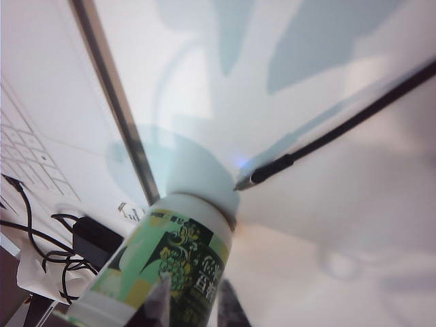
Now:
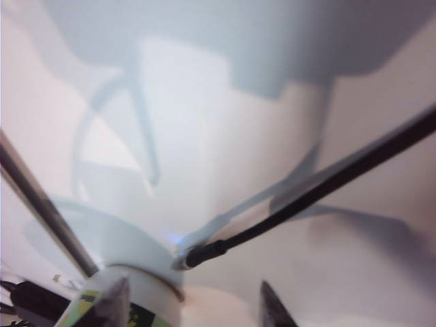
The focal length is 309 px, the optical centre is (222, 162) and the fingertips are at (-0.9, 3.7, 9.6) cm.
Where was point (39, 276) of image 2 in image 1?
[104, 206]
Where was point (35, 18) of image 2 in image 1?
out of view
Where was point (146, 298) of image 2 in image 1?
[205, 219]
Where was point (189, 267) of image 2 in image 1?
[254, 183]
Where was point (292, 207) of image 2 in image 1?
[367, 111]
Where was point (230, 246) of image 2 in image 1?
[299, 156]
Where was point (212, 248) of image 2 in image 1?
[279, 162]
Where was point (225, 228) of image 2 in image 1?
[290, 148]
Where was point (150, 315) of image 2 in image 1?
[209, 233]
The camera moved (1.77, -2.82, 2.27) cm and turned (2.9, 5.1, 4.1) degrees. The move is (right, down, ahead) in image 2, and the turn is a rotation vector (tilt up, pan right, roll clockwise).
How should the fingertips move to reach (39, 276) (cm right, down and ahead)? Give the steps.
Match in image 1: (104, 206)
Lens distortion: small
With the camera's turn undone = (104, 206) rotated by (-2.9, -5.1, -4.1) degrees = (74, 234)
Disparity in y = 234 - 276 = -42 px
Pixels from centre = 234 - 162 = 72 px
Depth = (focal length * move down - pixels from centre * move ahead) / disparity = (309 * (-2.82) - 72 * 2.27) / (-42) = (-871.38 - 163.44) / (-42) = -1034.82 / (-42) = 24.6 cm
Right of the camera = (x - centre x) * depth / focal length = (39 - 222) * 24.6 / 309 = -14.6 cm
Down from the camera = (y - centre y) * depth / focal length = (276 - 162) * 24.6 / 309 = 9.1 cm
From the fingertips = (right, down, depth) - fingertips = (-14.6, 9.1, 24.6) - (-0.9, 3.7, 9.6) = (-13.7, 5.4, 15.0) cm
If I closed now, would that point be between the fingertips? no
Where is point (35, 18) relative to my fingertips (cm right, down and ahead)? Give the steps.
Match in image 1: out of view, so can't triangulate
Depth by eye: about 8.0 cm
Right of the camera = (x - centre x) * depth / focal length = (35 - 222) * 8.0 / 309 = -4.8 cm
Down from the camera = (y - centre y) * depth / focal length = (18 - 162) * 8.0 / 309 = -3.7 cm
From the fingertips = (right, down, depth) - fingertips = (-4.8, -3.7, 8.0) - (-0.9, 3.7, 9.6) = (-3.9, -7.4, -1.6) cm
If I closed now, would that point be between the fingertips? no
